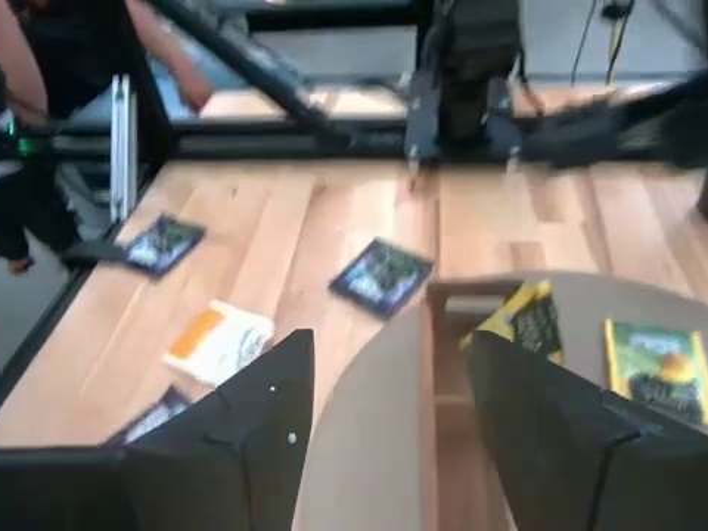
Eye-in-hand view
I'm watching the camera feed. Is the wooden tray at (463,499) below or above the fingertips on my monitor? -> below
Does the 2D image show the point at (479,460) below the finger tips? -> yes
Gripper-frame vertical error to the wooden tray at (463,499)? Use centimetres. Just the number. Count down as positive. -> 17.7
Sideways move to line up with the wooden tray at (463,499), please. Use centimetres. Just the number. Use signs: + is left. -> -5.7
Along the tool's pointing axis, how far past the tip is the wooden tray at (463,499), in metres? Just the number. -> 0.125
